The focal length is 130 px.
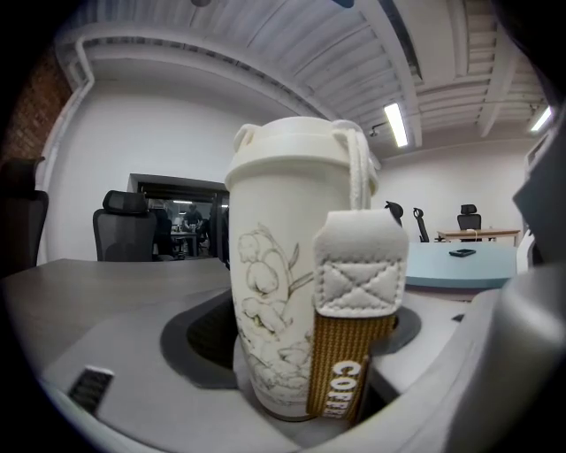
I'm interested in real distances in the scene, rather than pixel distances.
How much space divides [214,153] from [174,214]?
0.817m

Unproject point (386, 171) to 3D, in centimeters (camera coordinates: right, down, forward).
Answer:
(231.8, -128.1, 287.7)

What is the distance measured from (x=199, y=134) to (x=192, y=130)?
0.305 ft

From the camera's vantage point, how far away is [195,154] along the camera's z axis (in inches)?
42.63

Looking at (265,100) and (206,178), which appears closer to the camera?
(206,178)

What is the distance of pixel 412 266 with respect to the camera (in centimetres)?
36.2

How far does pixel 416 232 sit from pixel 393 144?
2.169m

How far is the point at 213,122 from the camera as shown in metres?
1.183

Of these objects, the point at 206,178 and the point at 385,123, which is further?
the point at 385,123

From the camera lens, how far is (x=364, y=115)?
6.303 ft

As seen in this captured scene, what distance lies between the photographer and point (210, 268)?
416 mm

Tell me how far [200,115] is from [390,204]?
2210 mm

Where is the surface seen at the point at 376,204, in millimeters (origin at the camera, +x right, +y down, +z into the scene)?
(2029, -418, 3001)

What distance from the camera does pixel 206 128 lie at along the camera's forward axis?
113.5 cm

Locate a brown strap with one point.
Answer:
(354, 354)

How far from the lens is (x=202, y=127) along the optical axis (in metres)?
1.109

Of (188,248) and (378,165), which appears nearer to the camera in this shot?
(188,248)

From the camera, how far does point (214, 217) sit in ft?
4.813
